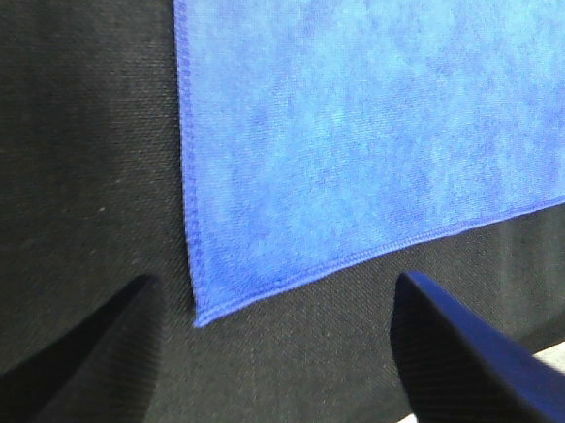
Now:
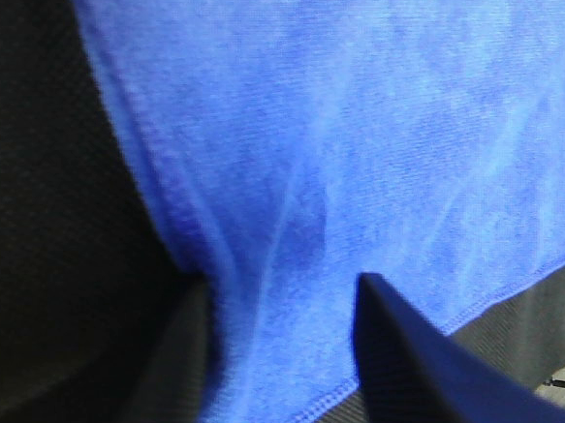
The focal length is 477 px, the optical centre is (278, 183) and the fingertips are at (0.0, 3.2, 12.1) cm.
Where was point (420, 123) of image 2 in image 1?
[393, 82]
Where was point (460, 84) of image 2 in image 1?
[420, 60]
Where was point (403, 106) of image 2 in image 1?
[381, 70]
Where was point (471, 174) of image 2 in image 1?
[434, 121]
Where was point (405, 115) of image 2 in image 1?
[383, 76]
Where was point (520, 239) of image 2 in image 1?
[486, 183]
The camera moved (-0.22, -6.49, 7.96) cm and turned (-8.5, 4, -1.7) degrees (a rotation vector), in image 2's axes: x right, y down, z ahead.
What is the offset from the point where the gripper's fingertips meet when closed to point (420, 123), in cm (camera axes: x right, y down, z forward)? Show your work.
In image 1: (393, 82)
Lens distortion: small
With the camera's turn undone = (393, 82) rotated by (8.5, -4, 1.7) degrees = (366, 10)
Disparity in y = 10 - 123 = -113 px
Pixels from centre = 10 - 183 = -173 px
Depth = (focal length * move down - pixels from centre * move ahead) / disparity = (477 * (-6.49) - (-173) * 7.96) / (-113) = (-3095.73 - (-1377.08)) / (-113) = -1718.65 / (-113) = 15.2 cm
Right of the camera = (x - centre x) * depth / focal length = (420 - 278) * 15.2 / 477 = 4.5 cm
Down from the camera = (y - centre y) * depth / focal length = (123 - 183) * 15.2 / 477 = -1.9 cm
Offset = (right, down, depth) - fingertips = (4.5, -1.9, 15.2) - (0.0, 3.2, 12.1) = (4.5, -5.1, 3.1) cm
Is that point where the fingertips would close? no
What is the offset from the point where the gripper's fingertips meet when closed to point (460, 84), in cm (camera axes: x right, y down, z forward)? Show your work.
In image 1: (420, 60)
Lens distortion: small
With the camera's turn undone = (420, 60) rotated by (8.5, -4, 1.7) degrees = (395, -12)
Disparity in y = -12 - 84 = -96 px
Pixels from centre = -12 - 183 = -195 px
Depth = (focal length * move down - pixels from centre * move ahead) / disparity = (477 * (-6.49) - (-195) * 7.96) / (-96) = (-3095.73 - (-1552.2)) / (-96) = -1543.53 / (-96) = 16.1 cm
Right of the camera = (x - centre x) * depth / focal length = (460 - 278) * 16.1 / 477 = 6.1 cm
Down from the camera = (y - centre y) * depth / focal length = (84 - 183) * 16.1 / 477 = -3.3 cm
Offset = (right, down, depth) - fingertips = (6.1, -3.3, 16.1) - (0.0, 3.2, 12.1) = (6.1, -6.5, 4.0) cm
Is that point where the fingertips would close? no
